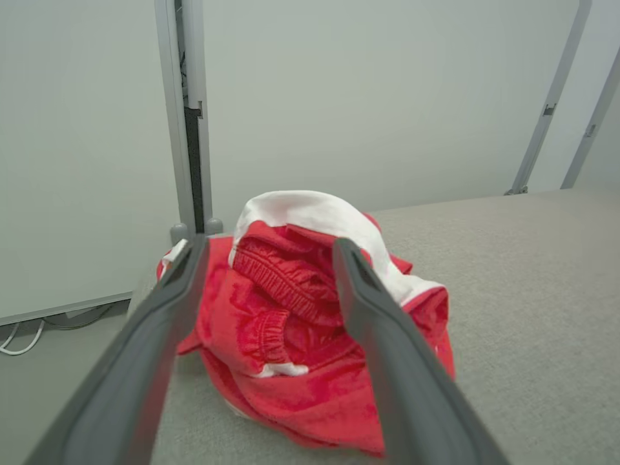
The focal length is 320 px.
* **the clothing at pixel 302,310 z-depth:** 21 centimetres
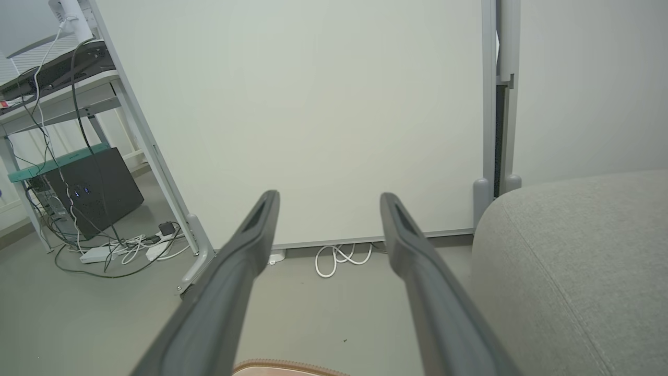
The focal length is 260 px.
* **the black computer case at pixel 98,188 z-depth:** 163 centimetres
